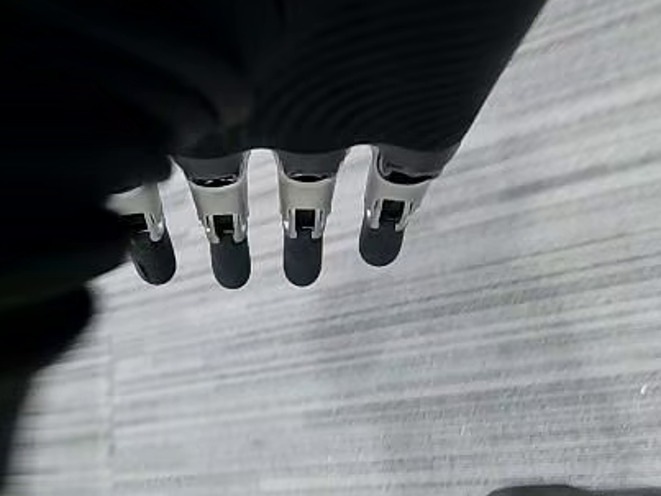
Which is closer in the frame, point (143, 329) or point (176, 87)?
point (176, 87)

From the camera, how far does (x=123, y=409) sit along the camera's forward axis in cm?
81.9

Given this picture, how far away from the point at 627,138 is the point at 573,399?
0.938 ft

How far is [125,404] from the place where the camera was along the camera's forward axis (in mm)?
818

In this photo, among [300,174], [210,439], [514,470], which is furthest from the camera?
[210,439]

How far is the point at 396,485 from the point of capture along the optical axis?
2.059 ft

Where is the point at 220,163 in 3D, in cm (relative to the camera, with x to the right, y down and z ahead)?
(-2.5, -1.9, 11.6)

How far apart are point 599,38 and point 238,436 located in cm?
66.9

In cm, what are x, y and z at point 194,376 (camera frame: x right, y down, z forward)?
(-21.2, 20.0, 77.1)

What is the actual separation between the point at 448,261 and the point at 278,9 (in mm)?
609

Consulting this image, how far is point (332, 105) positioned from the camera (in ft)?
0.278

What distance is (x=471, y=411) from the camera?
1.993ft

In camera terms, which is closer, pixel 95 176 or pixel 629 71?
pixel 95 176

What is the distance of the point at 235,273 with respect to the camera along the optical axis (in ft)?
0.627

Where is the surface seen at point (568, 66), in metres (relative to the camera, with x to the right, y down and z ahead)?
(0.266, -0.203, 0.637)

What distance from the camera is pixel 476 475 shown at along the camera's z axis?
0.597 meters

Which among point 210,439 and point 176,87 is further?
point 210,439

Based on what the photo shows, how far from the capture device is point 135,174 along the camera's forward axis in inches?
2.74

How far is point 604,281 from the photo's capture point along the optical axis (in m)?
0.586

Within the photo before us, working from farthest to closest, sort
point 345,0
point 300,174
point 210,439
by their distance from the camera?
point 210,439
point 300,174
point 345,0

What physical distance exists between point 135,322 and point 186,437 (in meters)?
0.211

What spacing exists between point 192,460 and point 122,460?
151 mm

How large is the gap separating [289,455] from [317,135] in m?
0.670
